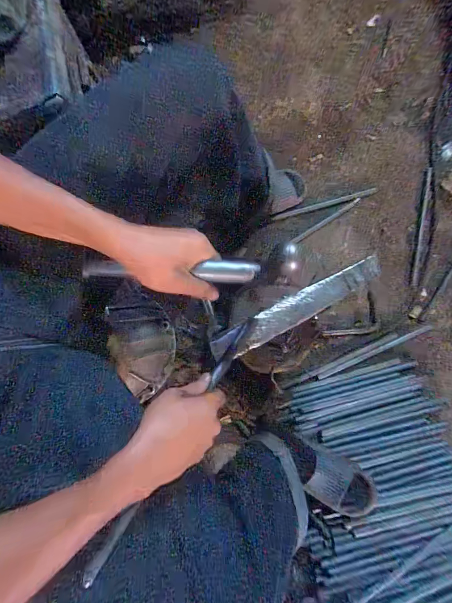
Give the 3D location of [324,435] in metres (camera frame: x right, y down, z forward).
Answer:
(0.245, 0.332, 0.719)

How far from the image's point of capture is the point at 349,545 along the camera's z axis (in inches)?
25.59

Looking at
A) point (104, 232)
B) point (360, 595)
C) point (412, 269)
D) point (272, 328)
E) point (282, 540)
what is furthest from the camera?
point (412, 269)

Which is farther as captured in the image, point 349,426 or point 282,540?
point 349,426

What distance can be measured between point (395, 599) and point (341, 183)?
3.297 ft

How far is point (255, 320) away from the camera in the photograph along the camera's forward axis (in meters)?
0.449

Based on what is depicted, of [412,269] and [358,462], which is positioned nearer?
[358,462]

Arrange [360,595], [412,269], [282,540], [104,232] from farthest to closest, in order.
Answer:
[412,269]
[360,595]
[282,540]
[104,232]

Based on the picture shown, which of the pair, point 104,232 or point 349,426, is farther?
point 349,426

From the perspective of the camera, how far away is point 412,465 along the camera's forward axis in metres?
0.696

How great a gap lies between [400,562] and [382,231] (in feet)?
2.645

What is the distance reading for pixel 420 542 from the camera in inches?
25.51

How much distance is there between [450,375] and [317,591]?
59.8 cm

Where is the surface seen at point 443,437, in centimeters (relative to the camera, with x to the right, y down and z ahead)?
(53.7, 33.4, 71.7)

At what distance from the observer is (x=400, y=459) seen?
700 millimetres

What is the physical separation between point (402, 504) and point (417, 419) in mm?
198

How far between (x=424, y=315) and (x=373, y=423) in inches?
12.68

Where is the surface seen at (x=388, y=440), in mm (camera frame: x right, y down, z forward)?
(401, 343, 716)

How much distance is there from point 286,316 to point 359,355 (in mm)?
435

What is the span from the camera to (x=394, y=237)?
841mm

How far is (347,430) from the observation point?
2.391 ft

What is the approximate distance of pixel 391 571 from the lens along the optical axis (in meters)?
0.631

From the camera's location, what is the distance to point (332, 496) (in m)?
0.646
